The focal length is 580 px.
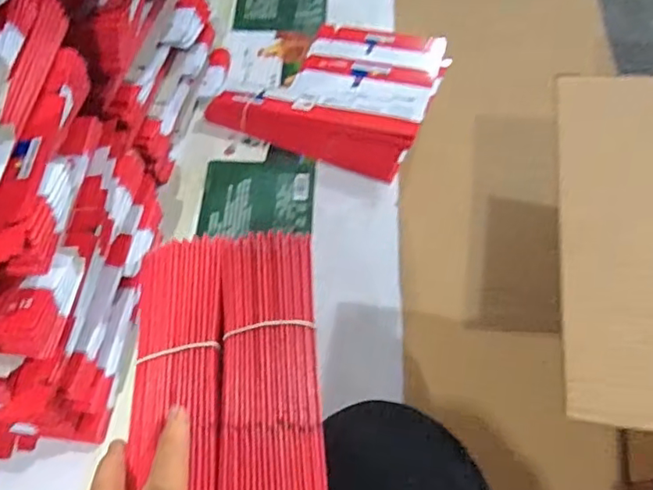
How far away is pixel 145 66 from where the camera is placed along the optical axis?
2.815 ft

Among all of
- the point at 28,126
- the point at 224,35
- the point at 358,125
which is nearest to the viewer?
the point at 28,126

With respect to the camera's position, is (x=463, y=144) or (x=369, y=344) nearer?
(x=369, y=344)

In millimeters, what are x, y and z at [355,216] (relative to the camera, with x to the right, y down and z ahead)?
(46, -45, 924)

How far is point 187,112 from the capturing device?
0.999 metres

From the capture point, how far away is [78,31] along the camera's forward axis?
0.728 meters

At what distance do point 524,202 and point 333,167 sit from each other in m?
0.304

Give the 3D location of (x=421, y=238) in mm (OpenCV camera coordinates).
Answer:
(146, -10, 900)

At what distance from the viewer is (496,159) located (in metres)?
0.942

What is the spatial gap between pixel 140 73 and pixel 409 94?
44.6 centimetres

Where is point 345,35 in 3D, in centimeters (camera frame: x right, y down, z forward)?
(3.6, -39.5, 109.4)

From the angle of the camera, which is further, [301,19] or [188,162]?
[301,19]

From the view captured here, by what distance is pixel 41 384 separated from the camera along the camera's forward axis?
57.6 centimetres

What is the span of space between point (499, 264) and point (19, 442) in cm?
70.7

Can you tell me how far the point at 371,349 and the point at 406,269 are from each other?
145 mm

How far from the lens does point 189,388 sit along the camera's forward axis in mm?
305

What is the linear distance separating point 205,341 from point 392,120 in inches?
27.02

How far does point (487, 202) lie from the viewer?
900mm

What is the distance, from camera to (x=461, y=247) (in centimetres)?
87.9

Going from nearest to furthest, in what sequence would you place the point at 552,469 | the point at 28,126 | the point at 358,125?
the point at 28,126 < the point at 552,469 < the point at 358,125

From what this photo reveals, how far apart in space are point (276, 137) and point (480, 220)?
36.3 cm

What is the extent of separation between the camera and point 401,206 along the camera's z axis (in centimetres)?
93.3

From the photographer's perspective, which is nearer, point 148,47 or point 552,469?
point 552,469
